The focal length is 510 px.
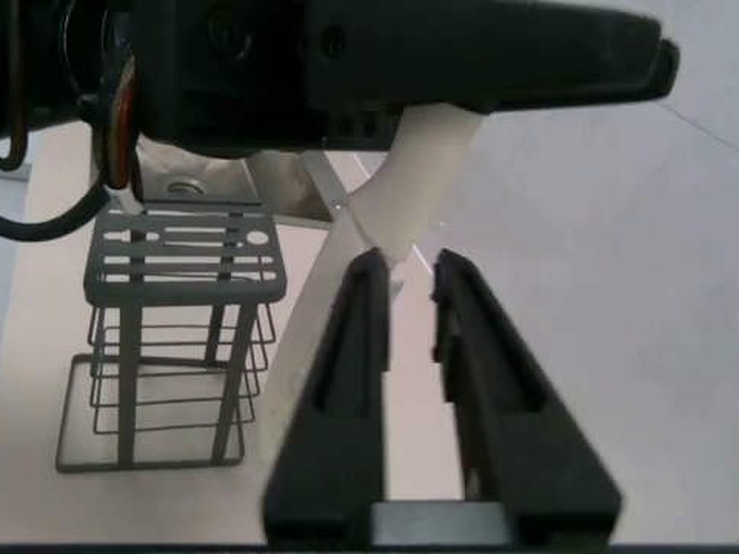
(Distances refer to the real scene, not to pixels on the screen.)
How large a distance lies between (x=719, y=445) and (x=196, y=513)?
0.49 metres

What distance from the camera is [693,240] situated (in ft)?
1.68

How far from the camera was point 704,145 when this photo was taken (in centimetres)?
50.5

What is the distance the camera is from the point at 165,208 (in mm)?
349

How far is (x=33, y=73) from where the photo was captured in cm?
17.1

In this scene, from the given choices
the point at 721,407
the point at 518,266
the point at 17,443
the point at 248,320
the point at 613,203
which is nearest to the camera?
the point at 248,320

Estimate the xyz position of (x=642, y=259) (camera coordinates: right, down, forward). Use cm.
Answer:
(31.0, -2.0, 56.0)

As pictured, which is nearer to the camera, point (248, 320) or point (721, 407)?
point (248, 320)

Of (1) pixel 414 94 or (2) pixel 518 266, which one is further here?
(2) pixel 518 266

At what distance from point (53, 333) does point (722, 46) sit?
0.71m

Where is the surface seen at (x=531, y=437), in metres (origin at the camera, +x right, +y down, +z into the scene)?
(0.024, 0.024, 0.073)

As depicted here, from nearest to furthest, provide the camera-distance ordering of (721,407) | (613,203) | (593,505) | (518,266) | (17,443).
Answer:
(593,505) → (17,443) → (721,407) → (613,203) → (518,266)

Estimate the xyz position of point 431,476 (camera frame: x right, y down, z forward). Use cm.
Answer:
(6.2, 19.9, 49.7)

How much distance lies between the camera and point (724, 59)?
1.611ft

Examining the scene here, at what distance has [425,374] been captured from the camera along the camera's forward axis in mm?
601

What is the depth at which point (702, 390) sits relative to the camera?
49.7 centimetres

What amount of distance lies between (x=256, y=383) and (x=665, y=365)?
43.3cm

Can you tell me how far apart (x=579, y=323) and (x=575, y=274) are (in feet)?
0.21

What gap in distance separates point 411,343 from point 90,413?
0.36 meters

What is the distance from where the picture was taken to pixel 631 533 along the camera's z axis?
52.1 cm

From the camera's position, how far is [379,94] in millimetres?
106

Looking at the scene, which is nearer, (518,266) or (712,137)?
(712,137)

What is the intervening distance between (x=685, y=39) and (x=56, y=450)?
0.71 m
